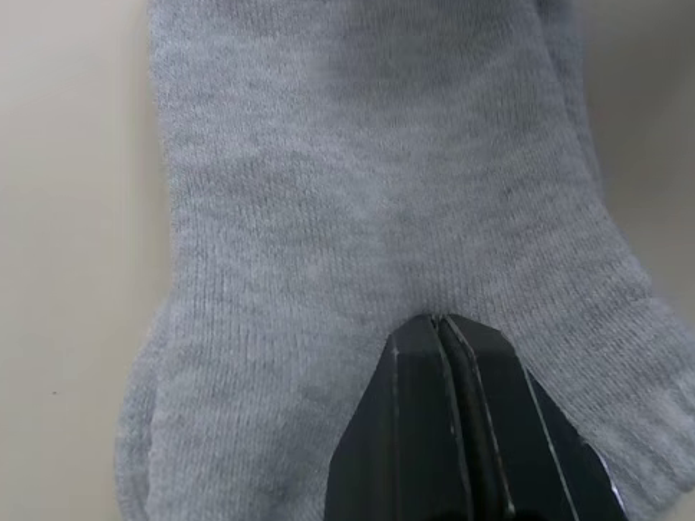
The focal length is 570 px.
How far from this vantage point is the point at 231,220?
0.095 m

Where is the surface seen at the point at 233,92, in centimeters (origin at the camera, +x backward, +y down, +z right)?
(-10.7, -3.1, -2.1)

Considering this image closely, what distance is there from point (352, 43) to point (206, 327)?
0.066m

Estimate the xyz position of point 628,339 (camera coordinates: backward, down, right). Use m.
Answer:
(-0.085, 0.012, 0.044)

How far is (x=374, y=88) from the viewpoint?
0.111 meters

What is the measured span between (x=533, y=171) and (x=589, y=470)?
0.055 metres

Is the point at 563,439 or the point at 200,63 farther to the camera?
the point at 200,63

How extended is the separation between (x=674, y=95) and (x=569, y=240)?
0.134 ft

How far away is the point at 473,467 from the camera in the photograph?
6.0 centimetres

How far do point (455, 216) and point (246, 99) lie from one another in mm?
44

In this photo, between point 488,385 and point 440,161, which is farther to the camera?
point 440,161

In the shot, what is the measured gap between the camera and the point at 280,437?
0.078 meters

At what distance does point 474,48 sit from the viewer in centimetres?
10.8

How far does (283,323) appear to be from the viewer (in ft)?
0.289

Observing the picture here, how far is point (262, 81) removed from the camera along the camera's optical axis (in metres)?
0.110

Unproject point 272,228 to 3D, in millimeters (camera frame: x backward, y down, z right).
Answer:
(-95, -5, -12)

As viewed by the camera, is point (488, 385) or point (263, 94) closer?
point (488, 385)

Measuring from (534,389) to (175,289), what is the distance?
5.6 centimetres

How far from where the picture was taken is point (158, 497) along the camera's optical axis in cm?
7.2

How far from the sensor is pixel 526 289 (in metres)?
0.093
